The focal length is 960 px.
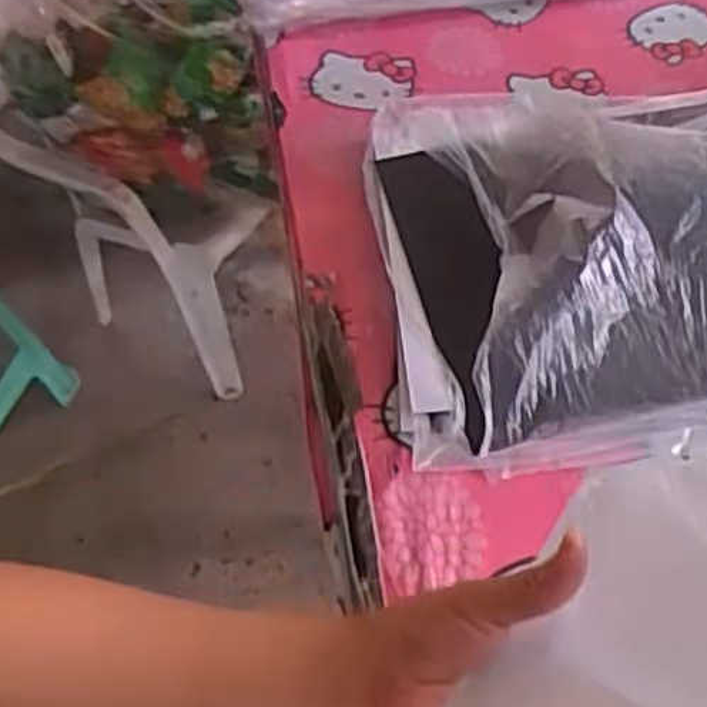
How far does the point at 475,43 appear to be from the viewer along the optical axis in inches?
30.89

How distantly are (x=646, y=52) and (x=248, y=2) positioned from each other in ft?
1.074

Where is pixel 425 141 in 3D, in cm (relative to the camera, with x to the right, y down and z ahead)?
(5.2, -14.6, 66.1)

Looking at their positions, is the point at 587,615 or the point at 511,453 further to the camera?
the point at 511,453

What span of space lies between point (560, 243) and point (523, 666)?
254 millimetres

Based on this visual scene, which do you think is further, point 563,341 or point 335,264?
point 335,264

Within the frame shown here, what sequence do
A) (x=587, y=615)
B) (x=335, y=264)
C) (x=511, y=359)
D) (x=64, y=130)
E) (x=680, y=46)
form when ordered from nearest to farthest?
(x=587, y=615) < (x=511, y=359) < (x=335, y=264) < (x=680, y=46) < (x=64, y=130)

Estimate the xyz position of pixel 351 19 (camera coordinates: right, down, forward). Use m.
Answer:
(0.002, -0.275, 0.800)

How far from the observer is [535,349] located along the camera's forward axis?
512 millimetres

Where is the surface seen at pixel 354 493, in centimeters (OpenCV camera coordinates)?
(0.3, 7.7, 53.1)

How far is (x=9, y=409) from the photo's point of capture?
5.208 ft

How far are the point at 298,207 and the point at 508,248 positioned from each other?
164 millimetres

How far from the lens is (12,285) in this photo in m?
1.858

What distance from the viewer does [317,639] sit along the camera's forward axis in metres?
0.398

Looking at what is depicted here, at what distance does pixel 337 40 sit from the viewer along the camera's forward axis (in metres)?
0.795

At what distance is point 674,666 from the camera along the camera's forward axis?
33.0 centimetres

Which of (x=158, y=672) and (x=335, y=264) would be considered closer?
(x=158, y=672)

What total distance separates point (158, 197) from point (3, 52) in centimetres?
26.4

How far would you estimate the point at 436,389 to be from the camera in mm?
556

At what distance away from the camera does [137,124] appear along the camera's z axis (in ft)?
4.162

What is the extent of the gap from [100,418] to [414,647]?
136.1 cm

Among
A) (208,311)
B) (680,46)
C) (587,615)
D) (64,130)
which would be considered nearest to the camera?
(587,615)
